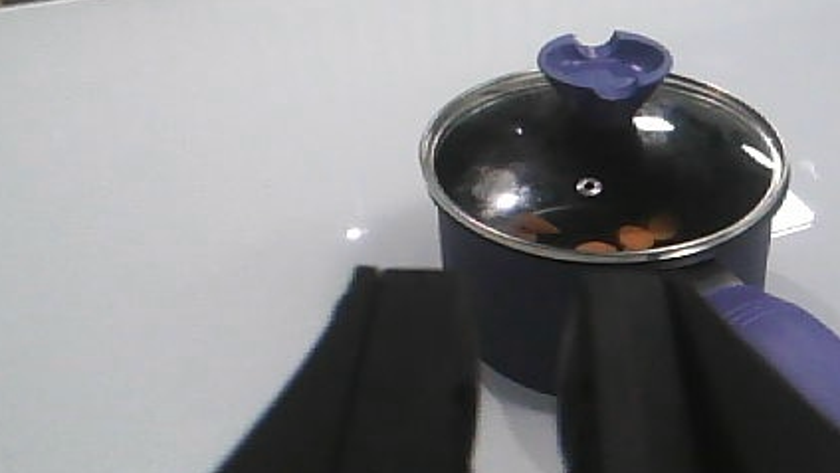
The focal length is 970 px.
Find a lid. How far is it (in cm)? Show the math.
Pixel: (629, 169)
Endpoints: (422, 158), (776, 138)
Span in the image = sqrt((776 - 422)^2 + (158 - 138)^2) = 355 px
True span: about 16.8 cm
Distance from the camera = focal length * true span / span in the image = 970 * 16.8 / 355 = 45.9 cm
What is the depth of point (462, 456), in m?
0.08
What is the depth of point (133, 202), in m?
0.58
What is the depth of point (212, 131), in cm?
65.3
